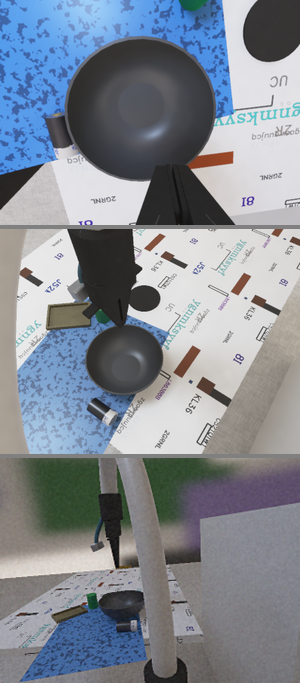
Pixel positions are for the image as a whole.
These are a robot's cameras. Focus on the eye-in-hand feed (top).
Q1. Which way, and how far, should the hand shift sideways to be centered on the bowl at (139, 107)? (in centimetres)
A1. left by 2.5

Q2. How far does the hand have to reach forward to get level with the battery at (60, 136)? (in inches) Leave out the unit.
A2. 5.2

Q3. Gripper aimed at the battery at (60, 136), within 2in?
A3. Nope.

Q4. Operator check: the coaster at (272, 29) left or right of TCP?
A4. right

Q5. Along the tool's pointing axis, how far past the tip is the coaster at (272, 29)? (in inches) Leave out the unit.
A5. 7.4

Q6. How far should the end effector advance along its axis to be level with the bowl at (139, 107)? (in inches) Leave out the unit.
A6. 6.7

